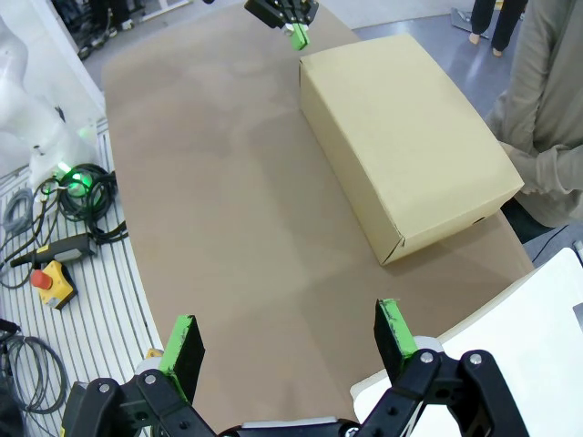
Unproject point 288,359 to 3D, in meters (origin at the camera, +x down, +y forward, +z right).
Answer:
(0.186, 0.434, -0.005)

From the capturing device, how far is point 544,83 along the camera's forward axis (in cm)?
43.0

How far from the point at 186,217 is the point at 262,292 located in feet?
0.59

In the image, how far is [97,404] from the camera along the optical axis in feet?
0.25

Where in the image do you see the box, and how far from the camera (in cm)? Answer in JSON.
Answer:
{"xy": [405, 137], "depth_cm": 42.0}

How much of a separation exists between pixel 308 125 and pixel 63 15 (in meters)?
3.51

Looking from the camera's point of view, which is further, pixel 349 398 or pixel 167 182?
pixel 167 182

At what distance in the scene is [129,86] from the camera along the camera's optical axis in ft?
2.17

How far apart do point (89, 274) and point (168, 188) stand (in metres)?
0.31

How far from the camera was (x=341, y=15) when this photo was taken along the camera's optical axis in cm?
213.3

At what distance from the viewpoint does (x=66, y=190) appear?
65.2cm

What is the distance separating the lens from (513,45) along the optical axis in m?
2.02

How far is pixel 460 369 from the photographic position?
9.0cm

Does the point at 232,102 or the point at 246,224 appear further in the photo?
the point at 232,102

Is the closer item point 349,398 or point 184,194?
point 349,398

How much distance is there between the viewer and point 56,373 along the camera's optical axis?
539 mm

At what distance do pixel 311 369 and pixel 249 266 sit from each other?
0.18 metres

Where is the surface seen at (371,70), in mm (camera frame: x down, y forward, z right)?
(-243, 471, 125)
